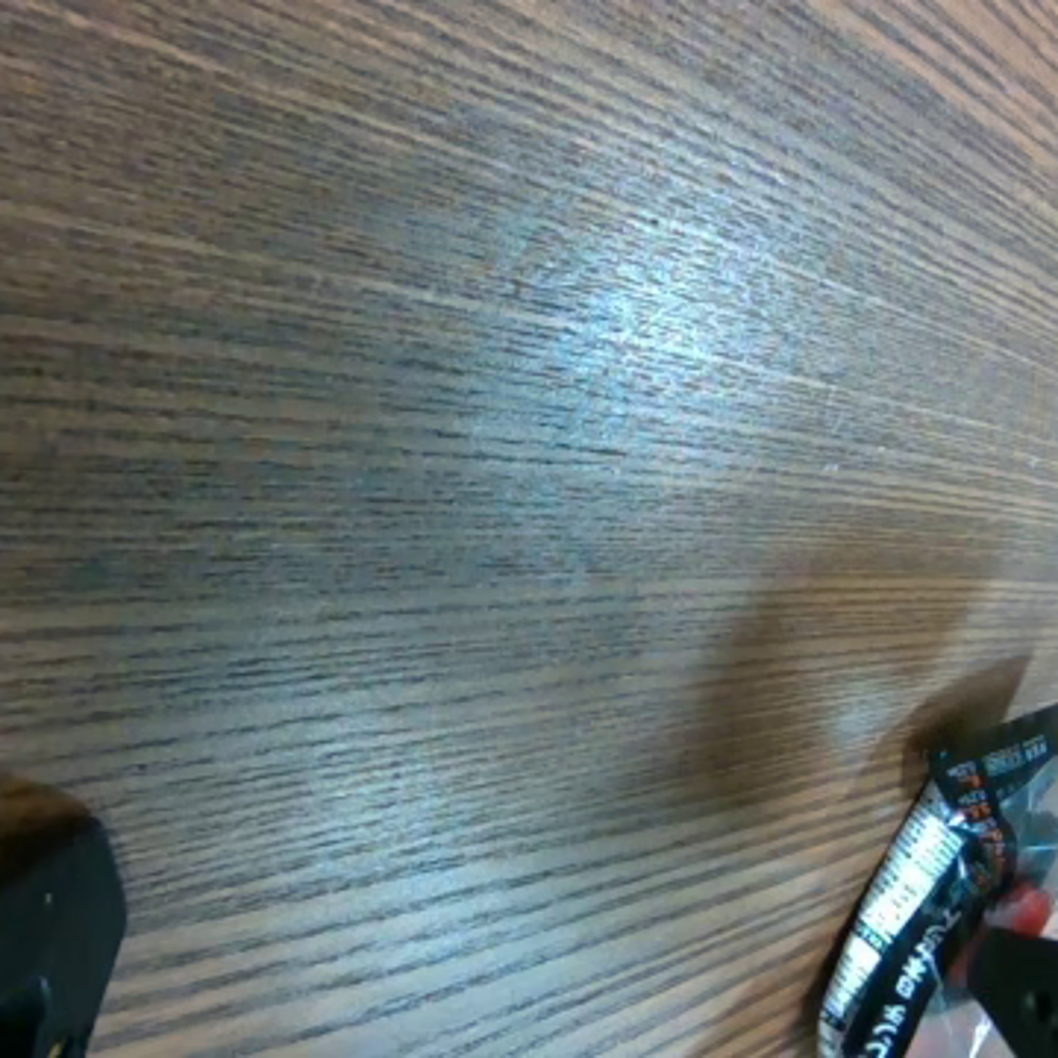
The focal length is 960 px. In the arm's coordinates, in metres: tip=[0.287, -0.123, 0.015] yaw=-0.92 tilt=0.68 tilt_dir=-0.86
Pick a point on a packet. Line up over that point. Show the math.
Packet: pixel (974, 871)
Where the gripper would land: (417, 714)
Error right in the image ≈ 0.127 m
Error up in the image ≈ -0.088 m
Image right, in the arm's axes = (cos(yaw), sin(yaw)) = (cos(-0.92), sin(-0.92)) = (0.606, -0.796)
Image up, in the arm's axes = (-sin(yaw), cos(yaw)) = (0.796, 0.606)
Move = error right * image right + error up * image up = 0.127 * (0.606, -0.796) + (-0.088) * (0.796, 0.606) = (0.007, -0.154) m
Target = tip + move = (0.287, -0.123) + (0.007, -0.154) = (0.294, -0.277) m
Length of the move = sqrt(0.007^2 + (-0.154)^2) = 0.154 m
Lined up already (within 0.02 m)? 0.154 >= 0.02, so no
